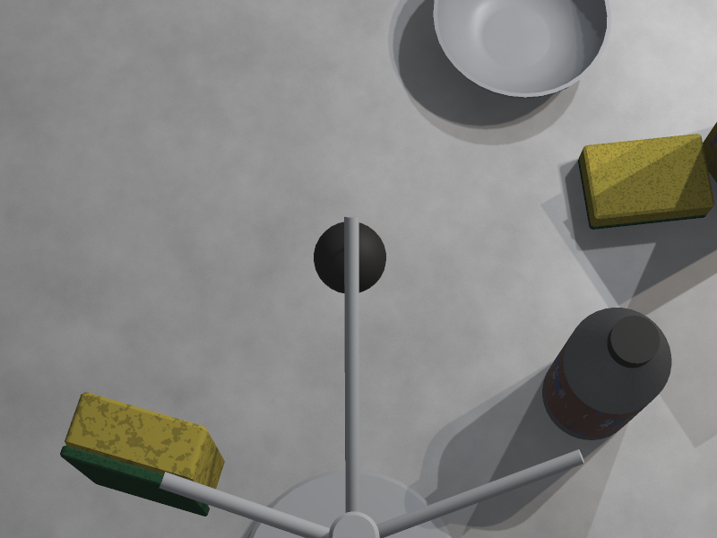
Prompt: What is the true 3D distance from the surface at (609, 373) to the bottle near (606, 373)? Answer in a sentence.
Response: That's roughly 0.2 cm.

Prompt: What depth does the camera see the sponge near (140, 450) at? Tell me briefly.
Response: Somewhere near 73.0 cm.

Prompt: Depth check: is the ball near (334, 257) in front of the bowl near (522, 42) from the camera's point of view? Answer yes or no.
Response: yes

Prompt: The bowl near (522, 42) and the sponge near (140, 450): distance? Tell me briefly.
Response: Roughly 50.9 cm in a straight line.

